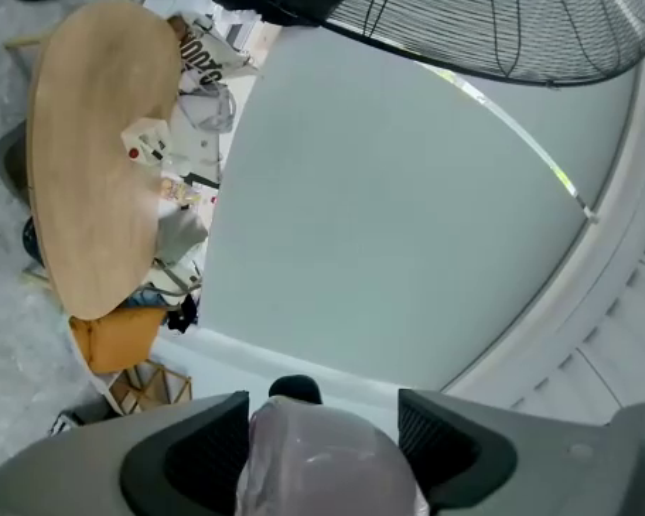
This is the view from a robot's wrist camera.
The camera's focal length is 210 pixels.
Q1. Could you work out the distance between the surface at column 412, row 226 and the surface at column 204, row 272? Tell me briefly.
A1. It's about 111.3 centimeters.

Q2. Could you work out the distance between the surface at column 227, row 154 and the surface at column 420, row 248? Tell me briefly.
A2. It's about 101.1 centimeters.

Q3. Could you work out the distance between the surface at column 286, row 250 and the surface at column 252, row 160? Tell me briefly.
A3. It's about 44.7 centimeters.

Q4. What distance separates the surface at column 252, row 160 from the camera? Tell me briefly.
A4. Maybe 91.1 centimeters.

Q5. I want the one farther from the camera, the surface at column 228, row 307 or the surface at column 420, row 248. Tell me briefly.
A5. the surface at column 228, row 307

